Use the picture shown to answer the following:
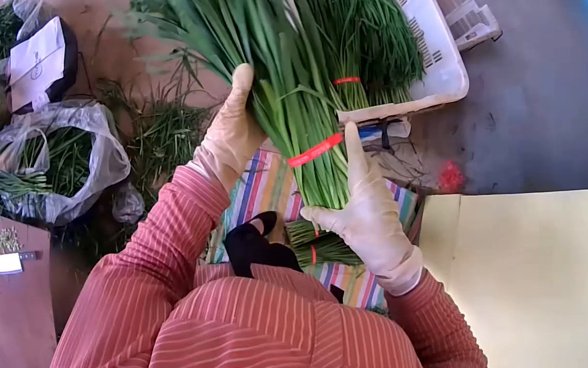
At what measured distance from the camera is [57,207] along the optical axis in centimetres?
80.8

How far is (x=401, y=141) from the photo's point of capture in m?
1.434

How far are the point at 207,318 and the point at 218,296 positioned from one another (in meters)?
0.028

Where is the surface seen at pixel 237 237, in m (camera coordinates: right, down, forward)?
(-0.213, 0.203, 1.101)

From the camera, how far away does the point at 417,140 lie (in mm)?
1444

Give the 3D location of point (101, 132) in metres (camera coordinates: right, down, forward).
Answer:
(-0.678, -0.174, 0.881)

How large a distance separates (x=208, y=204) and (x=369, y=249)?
0.626ft

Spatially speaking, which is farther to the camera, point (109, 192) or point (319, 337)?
point (109, 192)

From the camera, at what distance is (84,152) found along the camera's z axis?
893mm

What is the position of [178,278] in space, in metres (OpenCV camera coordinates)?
(-0.131, 0.109, 0.310)

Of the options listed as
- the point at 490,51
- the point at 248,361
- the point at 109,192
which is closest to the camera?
the point at 248,361

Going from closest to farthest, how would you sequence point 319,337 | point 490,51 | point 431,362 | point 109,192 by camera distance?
point 319,337 → point 431,362 → point 109,192 → point 490,51

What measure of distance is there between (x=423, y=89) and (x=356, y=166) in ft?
2.062

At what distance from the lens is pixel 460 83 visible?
691mm

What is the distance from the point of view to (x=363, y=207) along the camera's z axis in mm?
326

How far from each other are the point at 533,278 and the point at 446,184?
2.777ft

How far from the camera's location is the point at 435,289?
0.308 m

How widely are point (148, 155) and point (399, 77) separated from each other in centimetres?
101.5

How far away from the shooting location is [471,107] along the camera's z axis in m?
1.623

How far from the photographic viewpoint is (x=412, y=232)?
1406mm

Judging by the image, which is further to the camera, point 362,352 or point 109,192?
point 109,192

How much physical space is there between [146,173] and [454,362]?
1220mm

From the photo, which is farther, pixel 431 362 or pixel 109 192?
pixel 109 192
